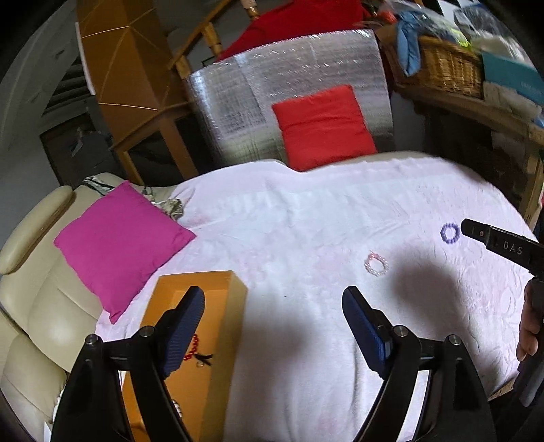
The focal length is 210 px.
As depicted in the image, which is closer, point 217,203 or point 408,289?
point 408,289

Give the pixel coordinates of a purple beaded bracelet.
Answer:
[449, 233]

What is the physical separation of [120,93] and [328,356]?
4.245ft

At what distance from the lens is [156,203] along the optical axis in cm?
74.5

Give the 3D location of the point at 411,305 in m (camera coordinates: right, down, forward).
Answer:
(0.218, 0.112, 0.259)

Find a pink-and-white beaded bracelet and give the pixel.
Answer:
[376, 264]

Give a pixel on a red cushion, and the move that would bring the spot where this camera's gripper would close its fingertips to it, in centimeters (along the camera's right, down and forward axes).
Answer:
[323, 126], offset (22.6, -50.5, 68.1)

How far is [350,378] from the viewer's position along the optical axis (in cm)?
22.0

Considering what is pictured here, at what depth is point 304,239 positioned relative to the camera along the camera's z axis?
0.458 metres

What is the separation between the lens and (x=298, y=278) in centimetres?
38.6

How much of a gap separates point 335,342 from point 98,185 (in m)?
1.136

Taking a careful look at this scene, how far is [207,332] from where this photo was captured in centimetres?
34.0

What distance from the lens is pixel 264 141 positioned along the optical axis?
1.053 metres

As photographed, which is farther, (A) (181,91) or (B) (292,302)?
(A) (181,91)

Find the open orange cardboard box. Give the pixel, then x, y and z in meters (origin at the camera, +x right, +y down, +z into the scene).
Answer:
[235, 306], at (-0.062, 0.122, 0.332)

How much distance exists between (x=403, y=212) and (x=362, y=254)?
0.543 ft

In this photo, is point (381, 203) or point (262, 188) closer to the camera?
point (381, 203)

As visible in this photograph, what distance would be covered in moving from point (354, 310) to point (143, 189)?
95.9cm

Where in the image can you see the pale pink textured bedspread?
(306, 221)

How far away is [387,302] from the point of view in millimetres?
283

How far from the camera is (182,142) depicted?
888 millimetres

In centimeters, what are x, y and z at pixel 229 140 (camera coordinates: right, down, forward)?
(-23.5, -51.6, 105.8)

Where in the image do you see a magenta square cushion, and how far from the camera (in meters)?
(119, 245), 0.501 meters
